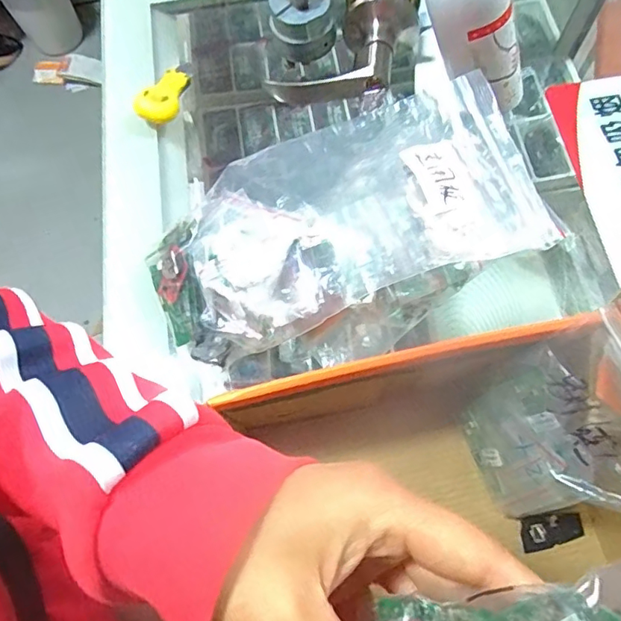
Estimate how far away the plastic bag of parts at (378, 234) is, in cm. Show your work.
Endpoints: (156, 291), (523, 157)
True span ≈ 27.6 cm
Apparent span = sqrt((523 - 156)^2 + (291 - 157)^2) = 391 px
Focal length ≈ 510 px
Distance = focal length * true span / apparent span = 510 * 27.6 / 391 = 36.0 cm
